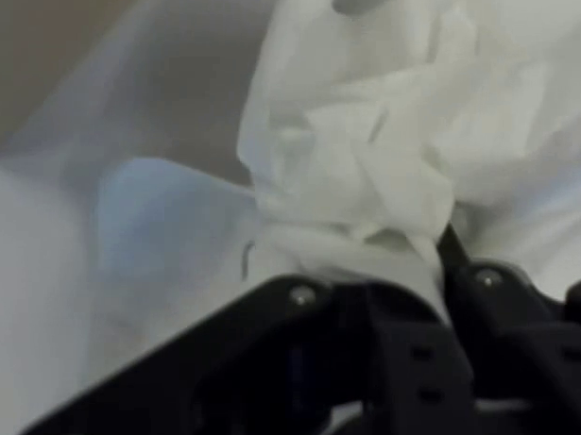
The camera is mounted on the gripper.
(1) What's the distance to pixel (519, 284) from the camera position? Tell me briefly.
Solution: Pixel (519, 284) is at a depth of 12.8 centimetres.
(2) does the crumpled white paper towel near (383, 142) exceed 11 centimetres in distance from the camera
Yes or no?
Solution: Yes.
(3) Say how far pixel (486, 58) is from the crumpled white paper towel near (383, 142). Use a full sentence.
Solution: Between pixel (486, 58) and the crumpled white paper towel near (383, 142), the distance is 2.8 centimetres.
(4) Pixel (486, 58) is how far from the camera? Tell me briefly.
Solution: The camera depth at pixel (486, 58) is 14.4 centimetres.
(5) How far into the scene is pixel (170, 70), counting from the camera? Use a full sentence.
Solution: From where the picture was taken, pixel (170, 70) is about 18.6 centimetres away.
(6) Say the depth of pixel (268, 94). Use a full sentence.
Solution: The distance from the camera to pixel (268, 94) comes out to 14.6 centimetres.
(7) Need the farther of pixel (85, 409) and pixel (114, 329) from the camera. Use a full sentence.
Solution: Between pixel (85, 409) and pixel (114, 329), the greater distance from the camera belongs to pixel (114, 329).
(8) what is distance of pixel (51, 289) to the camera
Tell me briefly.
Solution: Looking through the camera, pixel (51, 289) is about 18.6 centimetres away.
